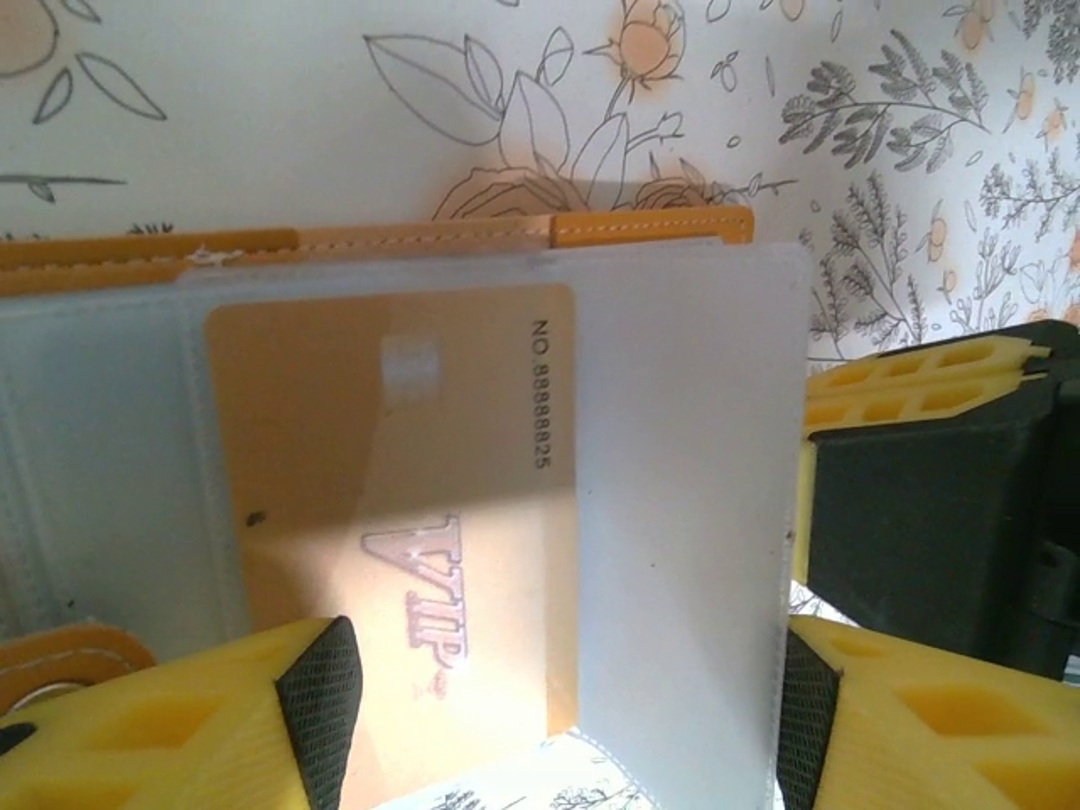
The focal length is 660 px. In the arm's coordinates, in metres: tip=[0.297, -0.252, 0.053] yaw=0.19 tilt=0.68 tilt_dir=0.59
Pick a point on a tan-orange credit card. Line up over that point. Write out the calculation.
Tan-orange credit card: pixel (388, 471)
Spot straight below the gripper: (467, 580)
Gap right in the image ≈ -0.013 m
Gap up in the image ≈ 0.022 m
Image right, in the arm's axes = (cos(yaw), sin(yaw)) = (cos(0.19), sin(0.19)) = (0.982, 0.189)
Image up, in the arm's axes = (-sin(yaw), cos(yaw)) = (-0.189, 0.982)
Move = gap right × image right + gap up × image up = -0.013 × (0.982, 0.189) + 0.022 × (-0.189, 0.982) = (-0.017, 0.019) m
New position = tip + move = (0.297, -0.252) + (-0.017, 0.019) = (0.280, -0.233) m
Distance to move = √((-0.017)² + 0.019²) = 0.025 m
Lined up to begin with (within 0.02 m)? 0.025 ≥ 0.02, so no
